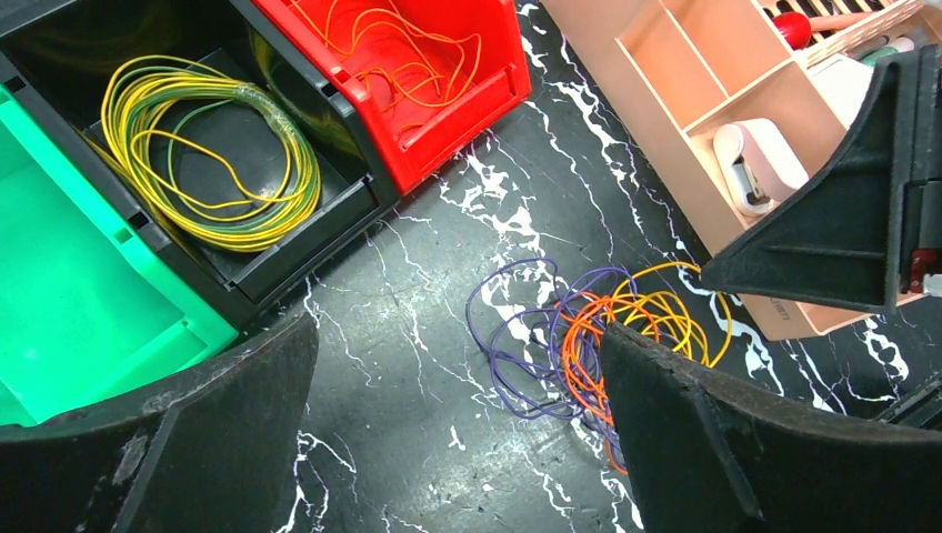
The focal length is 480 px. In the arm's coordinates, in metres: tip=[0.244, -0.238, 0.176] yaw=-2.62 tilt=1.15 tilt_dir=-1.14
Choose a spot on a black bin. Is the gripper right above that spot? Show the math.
Black bin: pixel (67, 44)
Spot straight below the gripper: (411, 364)
Offset right in the image ~ -0.192 m
Offset up in the image ~ 0.160 m
Image right, in the arm's axes = (cos(yaw), sin(yaw)) = (cos(-2.62), sin(-2.62)) = (-0.867, -0.498)
Image up, in the arm's axes = (-sin(yaw), cos(yaw)) = (0.498, -0.867)
Move = offset right * image right + offset up * image up = -0.192 * (-0.867, -0.498) + 0.160 * (0.498, -0.867) = (0.246, -0.043) m
Goal = tip + move = (0.244, -0.238) + (0.246, -0.043) = (0.490, -0.281) m
Distance to move = sqrt(0.246**2 + (-0.043)**2) = 0.250 m
Lined up (within 0.02 m)? 0.250 >= 0.02, so no
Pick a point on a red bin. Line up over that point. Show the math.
Red bin: pixel (420, 58)
Spot straight below the gripper: (411, 364)
Offset right in the image ~ 0.000 m
Offset up in the image ~ 0.220 m
Image right, in the arm's axes = (cos(yaw), sin(yaw)) = (cos(-2.62), sin(-2.62)) = (-0.867, -0.498)
Image up, in the arm's axes = (-sin(yaw), cos(yaw)) = (0.498, -0.867)
Move = offset right * image right + offset up * image up = 0.000 * (-0.867, -0.498) + 0.220 * (0.498, -0.867) = (0.110, -0.191) m
Goal = tip + move = (0.244, -0.238) + (0.110, -0.191) = (0.354, -0.429) m
Distance to move = sqrt(0.110**2 + (-0.191)**2) = 0.220 m
Lined up already (within 0.02 m)? 0.220 >= 0.02, so no
